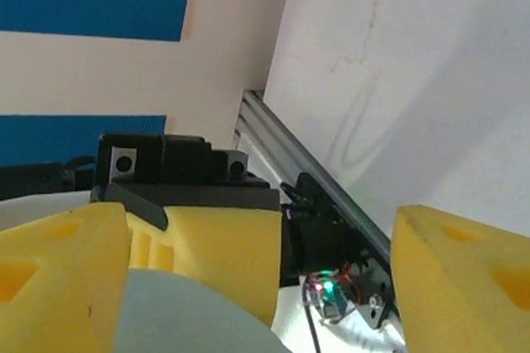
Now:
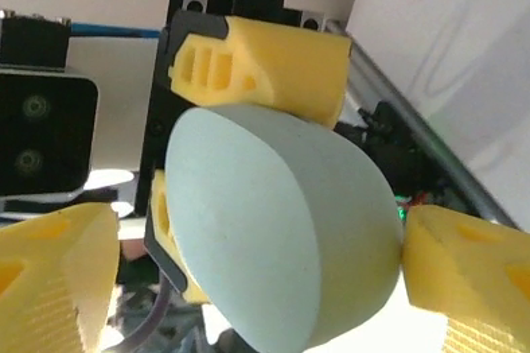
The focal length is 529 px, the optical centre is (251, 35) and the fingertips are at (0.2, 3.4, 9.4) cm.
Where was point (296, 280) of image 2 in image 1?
out of view
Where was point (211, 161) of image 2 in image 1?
out of view
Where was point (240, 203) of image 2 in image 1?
out of view
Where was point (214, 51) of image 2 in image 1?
[154, 240]
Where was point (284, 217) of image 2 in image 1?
out of view
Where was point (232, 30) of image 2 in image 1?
[171, 224]
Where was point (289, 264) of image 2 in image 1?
out of view
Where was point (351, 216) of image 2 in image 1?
out of view
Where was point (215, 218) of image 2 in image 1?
out of view
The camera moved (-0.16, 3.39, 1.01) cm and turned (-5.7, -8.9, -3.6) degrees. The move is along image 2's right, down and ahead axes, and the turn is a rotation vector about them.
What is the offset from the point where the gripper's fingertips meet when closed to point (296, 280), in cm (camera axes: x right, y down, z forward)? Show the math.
Same point in image 1: out of view, so can't triangulate
Depth ≈ 8.3 cm
Right of the camera = (x − centre x) × depth ÷ focal length = (296 − 251) × 8.3 ÷ 529 = 0.7 cm
Down from the camera = (y − centre y) × depth ÷ focal length = (280 − 35) × 8.3 ÷ 529 = 3.8 cm
Offset = (right, down, depth) − fingertips = (0.7, 3.8, 8.3) − (0.2, 3.4, 9.4) = (0.5, 0.4, -1.1) cm
Would closing now pinch that exact spot? yes
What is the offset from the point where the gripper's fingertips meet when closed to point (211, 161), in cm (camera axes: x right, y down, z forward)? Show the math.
Same point in image 1: out of view, so can't triangulate
Depth ≈ 10.5 cm
Right of the camera = (x − centre x) × depth ÷ focal length = (211 − 251) × 10.5 ÷ 529 = -0.8 cm
Down from the camera = (y − centre y) × depth ÷ focal length = (161 − 35) × 10.5 ÷ 529 = 2.5 cm
Offset = (right, down, depth) − fingertips = (-0.8, 2.5, 10.5) − (0.2, 3.4, 9.4) = (-1.0, -0.9, 1.1) cm
Would closing now pinch that exact spot? maybe
